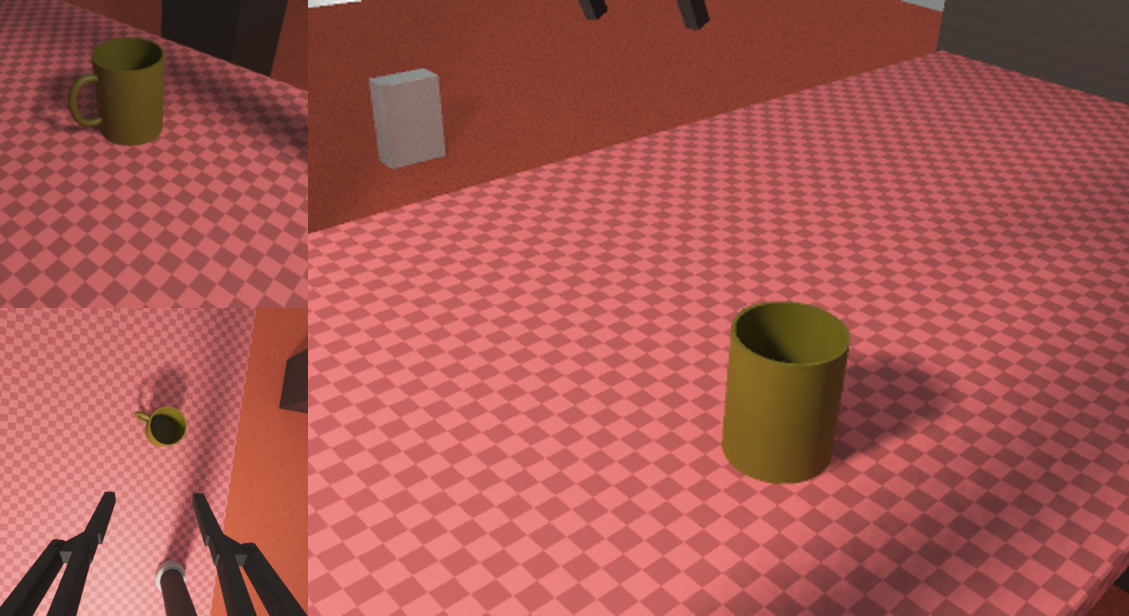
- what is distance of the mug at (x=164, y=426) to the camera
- 46.4 centimeters
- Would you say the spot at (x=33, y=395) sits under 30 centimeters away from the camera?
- no
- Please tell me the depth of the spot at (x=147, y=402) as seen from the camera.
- 45.7 centimeters
